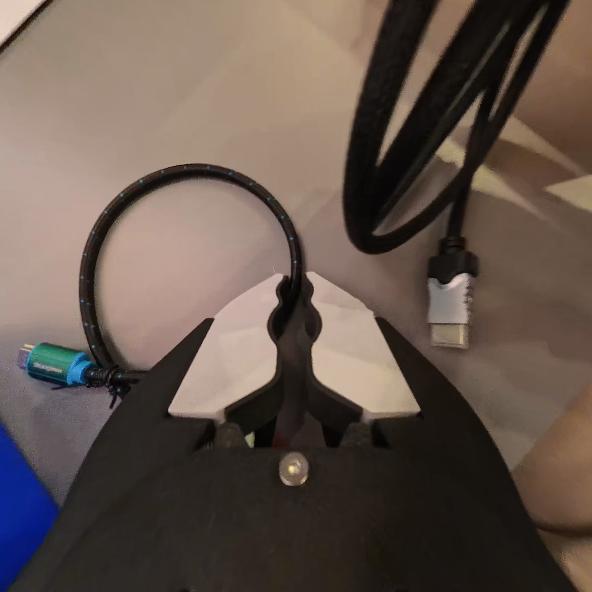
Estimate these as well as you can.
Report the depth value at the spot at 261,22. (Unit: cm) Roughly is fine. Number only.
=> 16
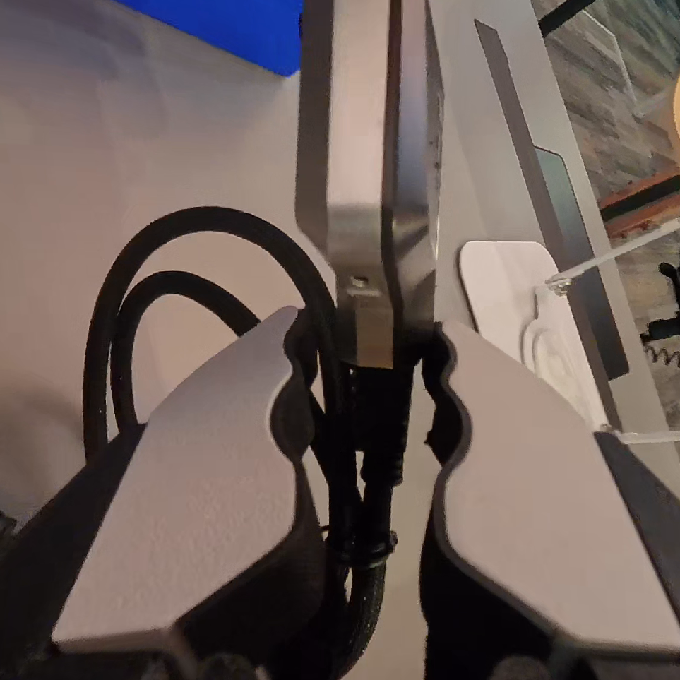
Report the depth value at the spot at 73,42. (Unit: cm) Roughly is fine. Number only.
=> 26
